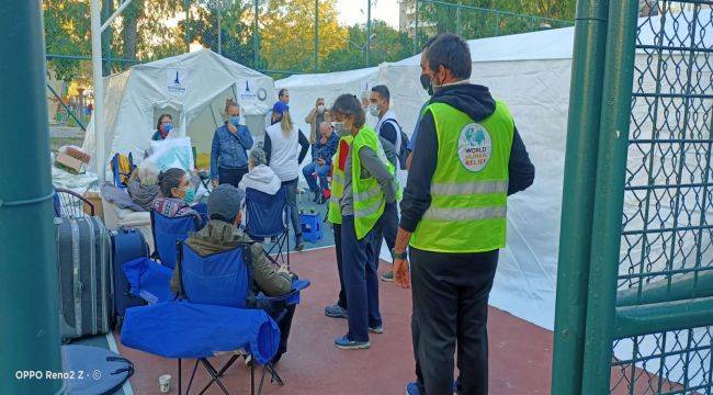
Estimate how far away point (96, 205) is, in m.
7.277
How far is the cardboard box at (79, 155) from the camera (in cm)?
925.0
